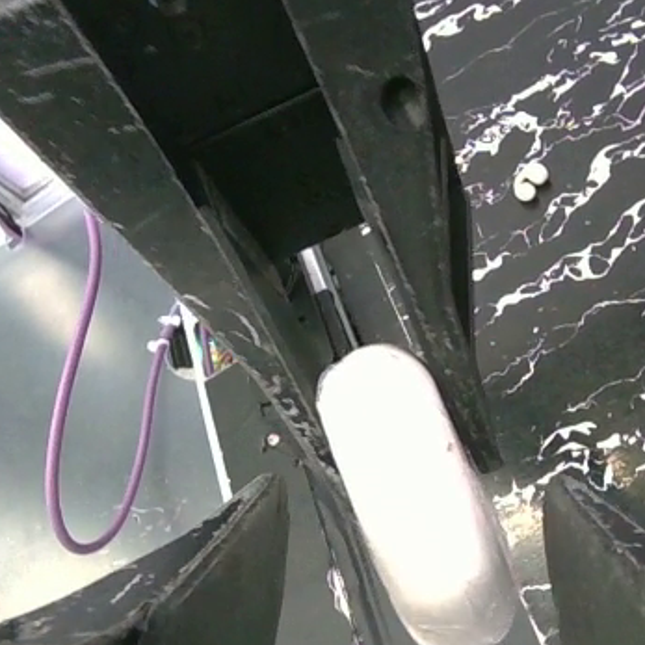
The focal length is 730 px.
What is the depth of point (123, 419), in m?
0.600
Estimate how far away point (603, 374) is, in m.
0.456
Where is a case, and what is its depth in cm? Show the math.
Location: (413, 491)
Opposite edges: (363, 538), (484, 490)
Apparent size = √((484 − 363)² + (538 − 490)²) = 130 px
True size ≈ 2.5 cm
Distance from the camera = focal length × true size / apparent size = 730 × 2.5 / 130 = 14.0 cm
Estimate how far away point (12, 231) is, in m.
0.747
